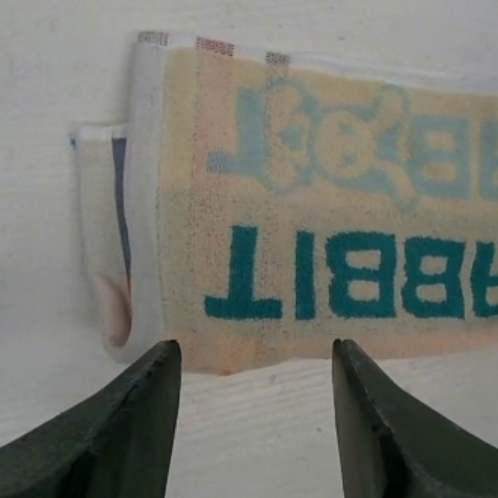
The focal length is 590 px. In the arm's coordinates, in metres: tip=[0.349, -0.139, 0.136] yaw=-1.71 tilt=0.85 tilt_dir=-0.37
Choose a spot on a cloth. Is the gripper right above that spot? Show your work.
Cloth: pixel (282, 204)
Spot straight below the gripper: (200, 301)
Error right in the picture ~ 0.038 m
Error up in the picture ~ 0.044 m
Picture right, in the arm's axes = (cos(yaw), sin(yaw)) = (cos(-1.71), sin(-1.71)) = (-0.139, -0.990)
Picture up, in the arm's axes = (-sin(yaw), cos(yaw)) = (0.990, -0.139)
Move = error right * picture right + error up * picture up = 0.038 * (-0.139, -0.990) + 0.044 * (0.990, -0.139) = (0.038, -0.044) m
New position = tip + move = (0.349, -0.139) + (0.038, -0.044) = (0.387, -0.183) m
Length of the move = sqrt(0.038**2 + (-0.044)**2) = 0.058 m
Lined up (within 0.02 m)? 0.058 >= 0.02, so no
